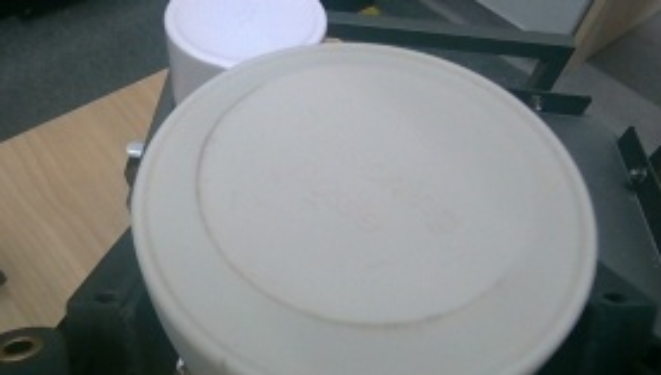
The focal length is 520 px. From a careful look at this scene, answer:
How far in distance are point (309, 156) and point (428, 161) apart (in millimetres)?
15

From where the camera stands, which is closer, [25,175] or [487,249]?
[487,249]

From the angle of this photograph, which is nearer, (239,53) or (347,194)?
(347,194)

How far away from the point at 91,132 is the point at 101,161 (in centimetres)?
3.6

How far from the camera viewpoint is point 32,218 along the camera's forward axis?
387 millimetres

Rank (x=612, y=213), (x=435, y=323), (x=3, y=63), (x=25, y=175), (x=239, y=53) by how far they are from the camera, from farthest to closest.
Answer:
(x=3, y=63) > (x=25, y=175) > (x=612, y=213) > (x=239, y=53) > (x=435, y=323)

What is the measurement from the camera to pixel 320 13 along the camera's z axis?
18.3cm

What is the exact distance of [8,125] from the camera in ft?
4.052

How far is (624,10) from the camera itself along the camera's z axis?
5.056 feet

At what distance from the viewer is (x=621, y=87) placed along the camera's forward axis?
4.998ft

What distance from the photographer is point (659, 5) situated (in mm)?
1764

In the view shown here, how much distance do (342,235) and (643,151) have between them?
0.964 ft

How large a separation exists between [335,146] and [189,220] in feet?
0.067

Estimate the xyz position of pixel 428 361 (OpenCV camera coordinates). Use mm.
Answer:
(9, 17, 50)

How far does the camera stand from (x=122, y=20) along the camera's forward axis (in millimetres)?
1548

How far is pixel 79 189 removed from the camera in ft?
1.340

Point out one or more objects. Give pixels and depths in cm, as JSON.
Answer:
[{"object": "off-white round lid", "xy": [363, 247], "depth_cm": 5.7}]

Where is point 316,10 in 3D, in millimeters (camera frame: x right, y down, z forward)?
(-5, -61, 183)
